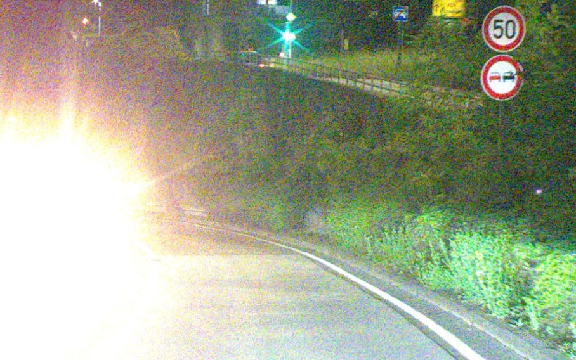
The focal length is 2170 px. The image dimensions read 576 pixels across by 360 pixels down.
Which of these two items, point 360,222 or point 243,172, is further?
point 243,172

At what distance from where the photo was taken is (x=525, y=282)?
24.0m

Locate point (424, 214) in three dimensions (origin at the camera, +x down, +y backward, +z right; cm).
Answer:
(59, -3735, 235)

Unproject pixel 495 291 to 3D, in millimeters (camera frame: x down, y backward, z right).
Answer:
(1212, -23797, 2283)

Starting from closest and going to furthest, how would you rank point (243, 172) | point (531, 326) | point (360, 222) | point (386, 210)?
point (531, 326) → point (386, 210) → point (360, 222) → point (243, 172)

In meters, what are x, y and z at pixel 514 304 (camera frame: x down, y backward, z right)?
(1.22, -21.29, 2.23)

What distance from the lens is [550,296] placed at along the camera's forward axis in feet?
76.6

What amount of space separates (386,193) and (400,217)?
74.5 inches

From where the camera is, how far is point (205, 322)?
22948 millimetres

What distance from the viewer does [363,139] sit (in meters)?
49.4

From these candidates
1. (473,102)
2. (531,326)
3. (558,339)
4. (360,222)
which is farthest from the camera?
(360,222)

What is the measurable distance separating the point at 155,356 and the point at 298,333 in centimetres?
290

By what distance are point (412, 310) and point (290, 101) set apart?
155 ft

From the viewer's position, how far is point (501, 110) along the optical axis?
110ft

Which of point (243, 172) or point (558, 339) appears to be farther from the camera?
point (243, 172)

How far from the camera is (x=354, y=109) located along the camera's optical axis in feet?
177

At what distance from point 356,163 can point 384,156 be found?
763 mm

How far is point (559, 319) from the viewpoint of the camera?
19668mm

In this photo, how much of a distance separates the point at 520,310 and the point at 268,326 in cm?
261

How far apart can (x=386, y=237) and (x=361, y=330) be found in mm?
16978

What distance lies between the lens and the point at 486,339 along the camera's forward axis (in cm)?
2022

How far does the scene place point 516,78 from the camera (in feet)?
92.9

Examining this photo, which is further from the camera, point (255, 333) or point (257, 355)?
point (255, 333)
